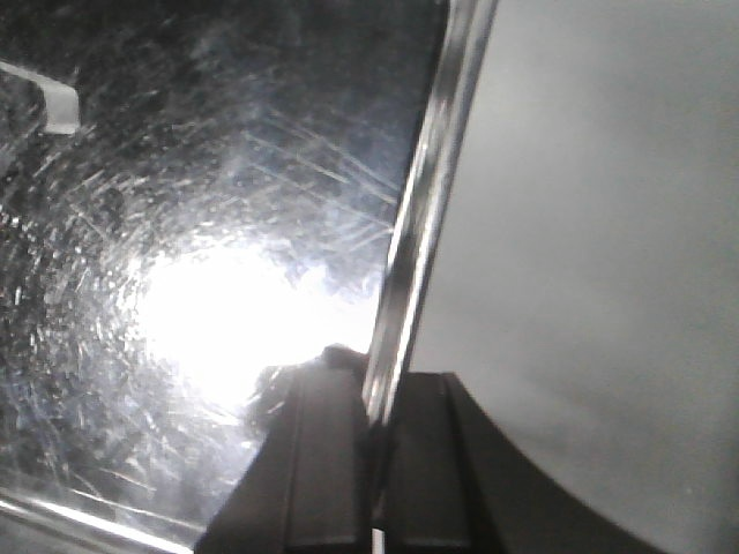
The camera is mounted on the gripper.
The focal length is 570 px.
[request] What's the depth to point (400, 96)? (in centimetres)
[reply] The camera is 12.6 cm from point (400, 96).
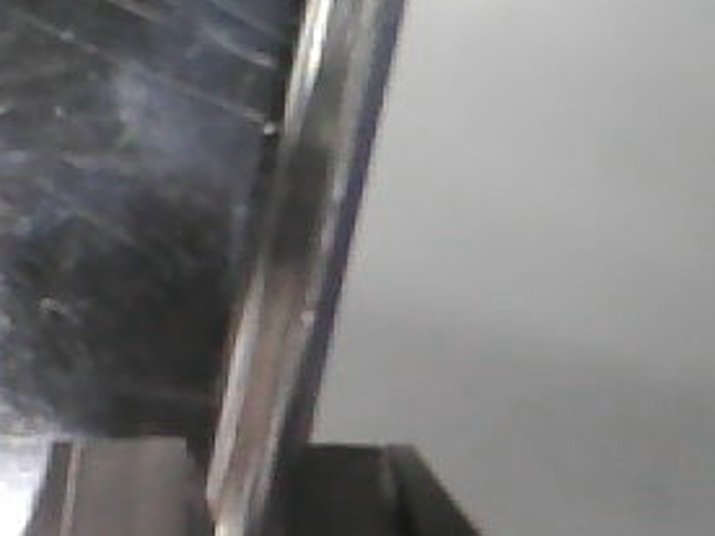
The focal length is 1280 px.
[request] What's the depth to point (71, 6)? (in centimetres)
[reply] The camera is 13.3 cm from point (71, 6).
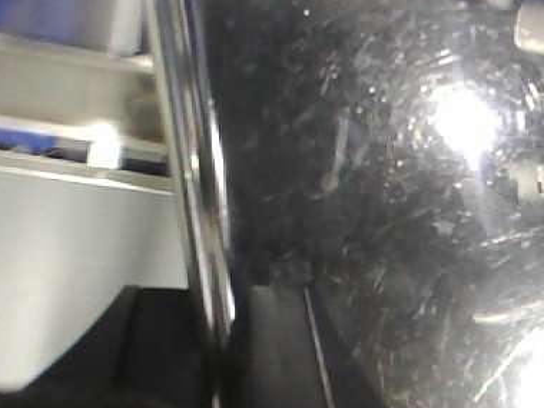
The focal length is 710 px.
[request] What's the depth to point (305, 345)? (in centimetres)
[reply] The camera is 9.9 cm from point (305, 345).
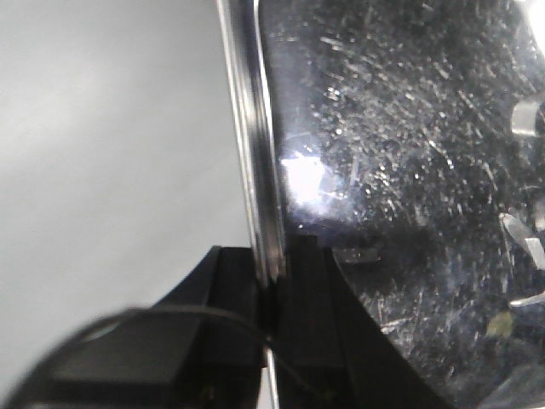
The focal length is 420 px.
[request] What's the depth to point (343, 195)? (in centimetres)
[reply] The camera is 14.5 cm from point (343, 195).
